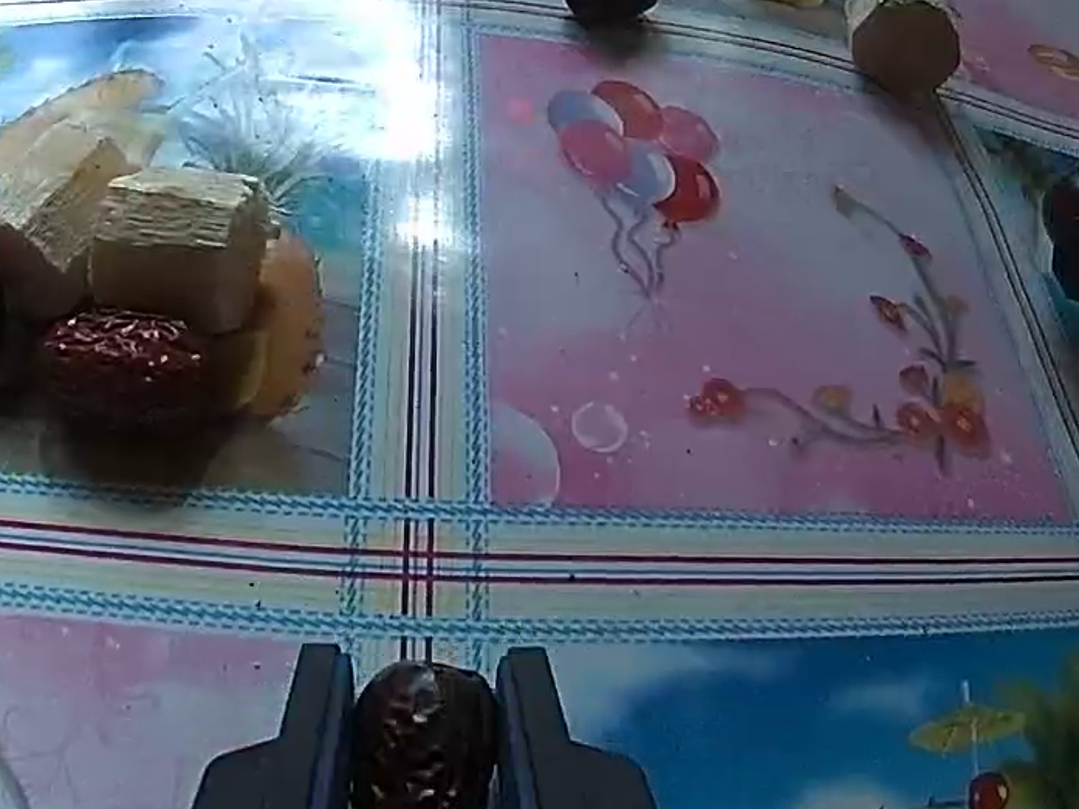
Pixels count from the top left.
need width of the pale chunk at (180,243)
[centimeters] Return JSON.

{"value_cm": 2.8}

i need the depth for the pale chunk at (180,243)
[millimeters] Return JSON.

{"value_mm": 147}

